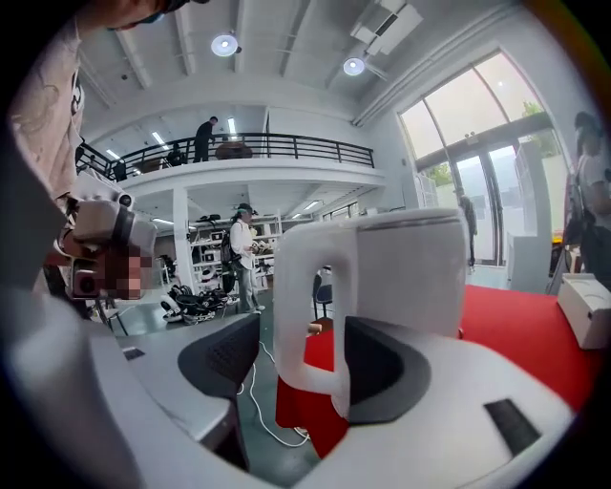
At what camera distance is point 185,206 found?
7.268 ft

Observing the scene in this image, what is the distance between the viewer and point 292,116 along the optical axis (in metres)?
3.042

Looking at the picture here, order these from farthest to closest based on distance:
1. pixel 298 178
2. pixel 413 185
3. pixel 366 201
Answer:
pixel 366 201 > pixel 298 178 > pixel 413 185

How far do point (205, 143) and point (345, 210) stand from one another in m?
4.478

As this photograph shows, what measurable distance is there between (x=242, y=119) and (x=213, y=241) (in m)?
4.175

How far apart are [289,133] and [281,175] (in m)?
1.359

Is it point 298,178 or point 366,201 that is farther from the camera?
point 366,201

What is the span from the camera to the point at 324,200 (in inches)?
189.02

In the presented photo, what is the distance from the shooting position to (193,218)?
4.260 metres

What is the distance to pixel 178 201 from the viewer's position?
2108 mm

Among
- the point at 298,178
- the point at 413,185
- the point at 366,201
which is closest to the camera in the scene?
the point at 413,185

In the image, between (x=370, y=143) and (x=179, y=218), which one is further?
(x=370, y=143)

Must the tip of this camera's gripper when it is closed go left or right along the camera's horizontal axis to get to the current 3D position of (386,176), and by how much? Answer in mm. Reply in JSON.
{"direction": "right", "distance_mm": 2119}

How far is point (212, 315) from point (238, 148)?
128.17 inches

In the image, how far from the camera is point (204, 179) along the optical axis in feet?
7.476

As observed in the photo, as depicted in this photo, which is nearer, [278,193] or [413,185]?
[413,185]

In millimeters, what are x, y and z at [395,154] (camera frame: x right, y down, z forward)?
(2250, -2237, 2935)

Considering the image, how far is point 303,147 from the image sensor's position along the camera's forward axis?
3087mm

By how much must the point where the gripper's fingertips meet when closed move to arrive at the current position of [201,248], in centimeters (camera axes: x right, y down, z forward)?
(-206.3, 5.7, 239.5)

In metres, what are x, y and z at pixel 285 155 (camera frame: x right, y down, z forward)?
(-0.466, -2.040, 3.017)

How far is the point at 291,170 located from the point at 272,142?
3.009ft

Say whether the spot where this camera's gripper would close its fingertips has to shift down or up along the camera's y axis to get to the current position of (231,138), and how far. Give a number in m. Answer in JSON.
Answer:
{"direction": "up", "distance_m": 2.430}

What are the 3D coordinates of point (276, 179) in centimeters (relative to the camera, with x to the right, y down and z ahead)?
(-59.8, -129.5, 273.1)

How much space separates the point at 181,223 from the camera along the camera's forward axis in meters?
2.154

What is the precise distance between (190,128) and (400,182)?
6.998m

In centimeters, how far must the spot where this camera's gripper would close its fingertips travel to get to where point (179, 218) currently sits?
313.1

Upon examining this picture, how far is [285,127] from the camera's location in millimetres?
3011
